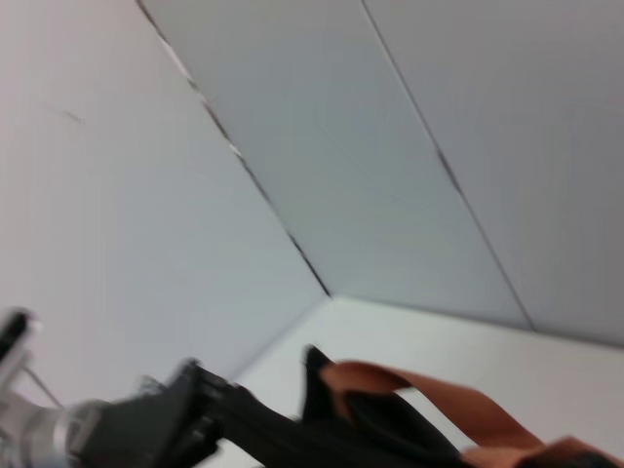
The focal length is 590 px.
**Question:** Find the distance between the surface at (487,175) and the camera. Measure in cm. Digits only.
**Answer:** 51.0

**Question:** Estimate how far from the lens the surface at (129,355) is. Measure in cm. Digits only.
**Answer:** 83.4

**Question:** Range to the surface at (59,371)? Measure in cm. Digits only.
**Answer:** 78.8

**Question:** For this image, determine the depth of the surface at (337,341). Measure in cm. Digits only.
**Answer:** 80.7

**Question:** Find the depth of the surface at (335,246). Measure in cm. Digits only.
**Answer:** 84.0

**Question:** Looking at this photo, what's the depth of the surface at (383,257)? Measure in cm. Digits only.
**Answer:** 75.3

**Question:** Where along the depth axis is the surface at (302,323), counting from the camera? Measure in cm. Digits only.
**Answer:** 92.3

